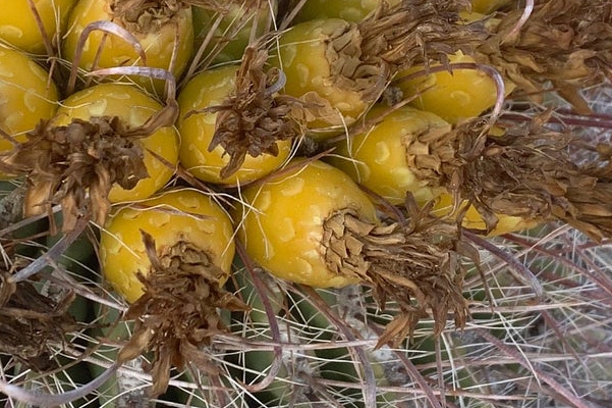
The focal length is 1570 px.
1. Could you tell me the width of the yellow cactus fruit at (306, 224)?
Roughly 2.8 centimeters.
